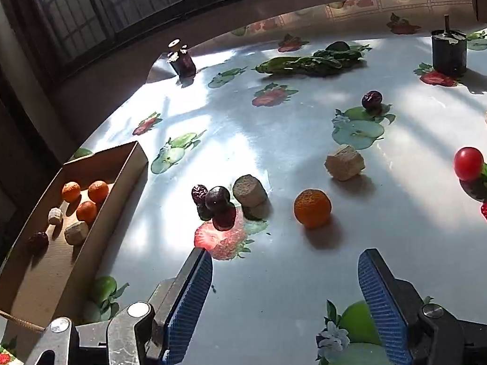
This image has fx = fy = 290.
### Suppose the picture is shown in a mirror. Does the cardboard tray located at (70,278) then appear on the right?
Yes.

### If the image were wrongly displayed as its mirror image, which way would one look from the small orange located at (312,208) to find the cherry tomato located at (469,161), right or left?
Left.

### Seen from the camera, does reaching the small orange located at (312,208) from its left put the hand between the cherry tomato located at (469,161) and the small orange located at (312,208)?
No.

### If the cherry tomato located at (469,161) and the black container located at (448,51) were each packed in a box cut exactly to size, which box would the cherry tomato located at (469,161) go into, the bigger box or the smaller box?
The smaller box.

